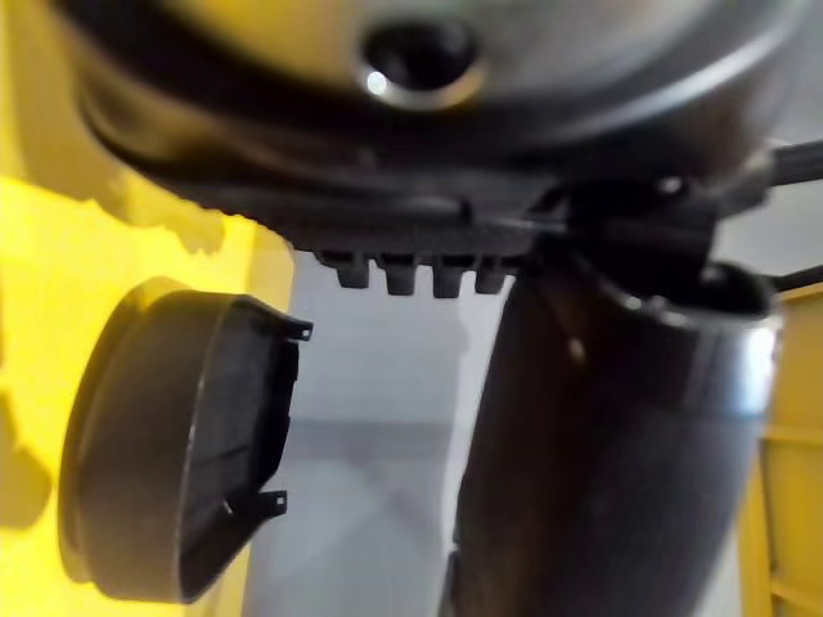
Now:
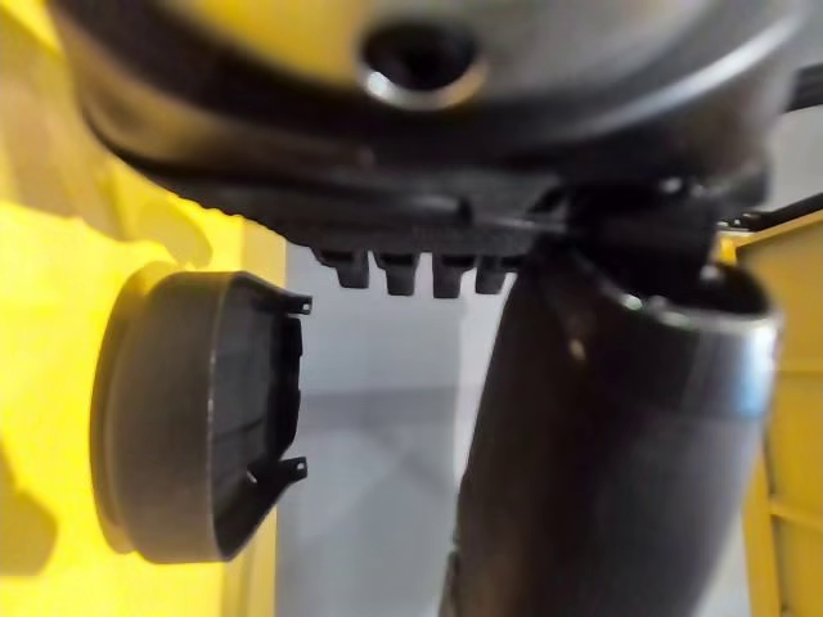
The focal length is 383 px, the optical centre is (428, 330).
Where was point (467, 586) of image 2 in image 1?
on the gripper
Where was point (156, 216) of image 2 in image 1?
[165, 233]
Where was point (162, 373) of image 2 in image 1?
[147, 393]
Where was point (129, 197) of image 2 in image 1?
[140, 212]
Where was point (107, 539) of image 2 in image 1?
[65, 566]
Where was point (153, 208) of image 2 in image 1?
[164, 225]
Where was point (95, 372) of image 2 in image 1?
[78, 385]
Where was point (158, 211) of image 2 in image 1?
[169, 228]
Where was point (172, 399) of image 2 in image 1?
[154, 421]
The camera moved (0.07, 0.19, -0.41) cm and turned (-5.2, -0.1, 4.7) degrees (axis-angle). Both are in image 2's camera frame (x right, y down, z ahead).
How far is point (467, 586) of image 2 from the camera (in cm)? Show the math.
In image 1: it moves with the camera, so can't triangulate
Depth by eye: about 6.8 cm
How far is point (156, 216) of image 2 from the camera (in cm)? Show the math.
In image 1: (165, 233)
Lens distortion: small
Corrected for the turn = (165, 233) rotated by (5.2, 0.1, -4.7) degrees = (151, 218)
Disparity in x = 151 - 156 = -5 px, too small to triangulate
Depth by eye: about 19.0 cm
